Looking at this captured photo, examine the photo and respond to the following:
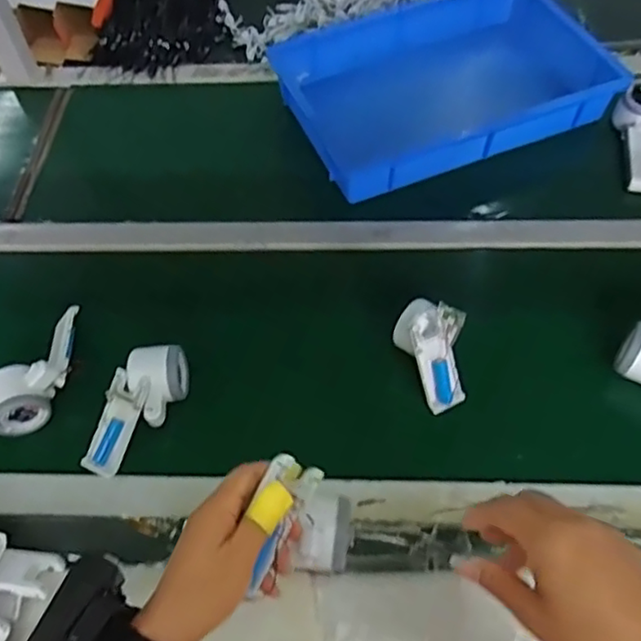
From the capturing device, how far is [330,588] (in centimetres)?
53.6

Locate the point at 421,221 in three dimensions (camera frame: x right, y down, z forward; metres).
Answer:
(0.127, -0.124, 0.777)

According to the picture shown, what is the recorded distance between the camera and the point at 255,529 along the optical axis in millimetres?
388

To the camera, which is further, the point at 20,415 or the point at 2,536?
the point at 20,415

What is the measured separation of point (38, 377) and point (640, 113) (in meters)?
0.835

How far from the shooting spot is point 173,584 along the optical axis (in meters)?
0.370

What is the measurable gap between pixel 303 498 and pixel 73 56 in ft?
2.963

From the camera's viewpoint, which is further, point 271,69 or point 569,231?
point 271,69

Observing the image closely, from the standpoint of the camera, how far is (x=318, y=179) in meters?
0.827

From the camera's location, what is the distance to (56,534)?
1.831 ft

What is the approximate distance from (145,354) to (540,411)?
46.2cm

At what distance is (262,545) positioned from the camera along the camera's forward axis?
0.389 metres

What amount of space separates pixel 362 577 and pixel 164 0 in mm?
977

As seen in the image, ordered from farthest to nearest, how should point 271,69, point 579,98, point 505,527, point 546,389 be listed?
point 271,69 > point 579,98 > point 546,389 > point 505,527

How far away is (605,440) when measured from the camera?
0.677 m

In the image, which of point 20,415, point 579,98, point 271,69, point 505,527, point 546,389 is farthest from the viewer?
point 271,69

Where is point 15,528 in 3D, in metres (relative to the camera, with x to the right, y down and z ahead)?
(-0.282, 0.193, 0.550)

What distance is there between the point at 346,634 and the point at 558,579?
10.35 inches

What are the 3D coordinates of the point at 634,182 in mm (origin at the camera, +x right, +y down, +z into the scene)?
(405, -178, 805)

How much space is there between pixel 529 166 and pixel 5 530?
2.481 ft

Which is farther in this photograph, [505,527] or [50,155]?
[50,155]

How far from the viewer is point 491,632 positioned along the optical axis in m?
0.502

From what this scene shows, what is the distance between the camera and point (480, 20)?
3.200 ft
